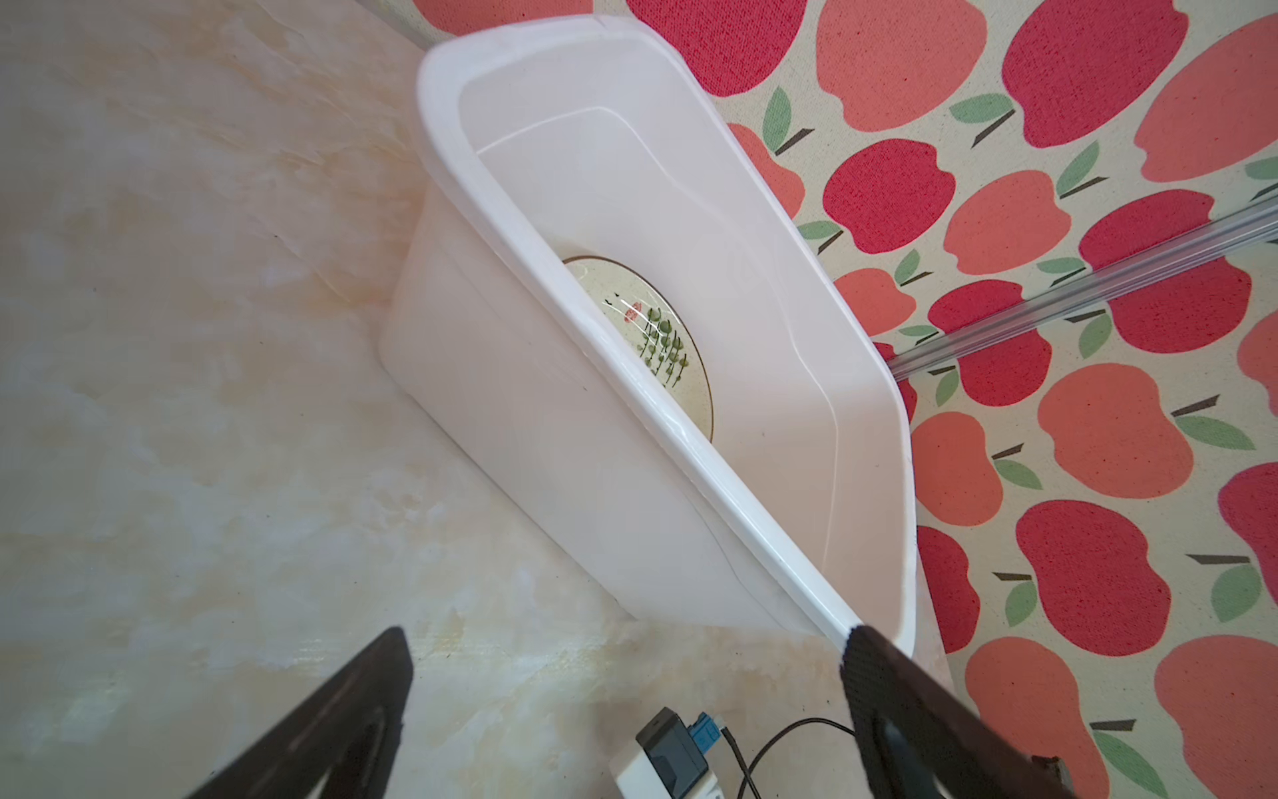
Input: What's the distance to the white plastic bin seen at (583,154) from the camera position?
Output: roughly 324 millimetres
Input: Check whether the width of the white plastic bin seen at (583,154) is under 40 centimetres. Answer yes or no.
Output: yes
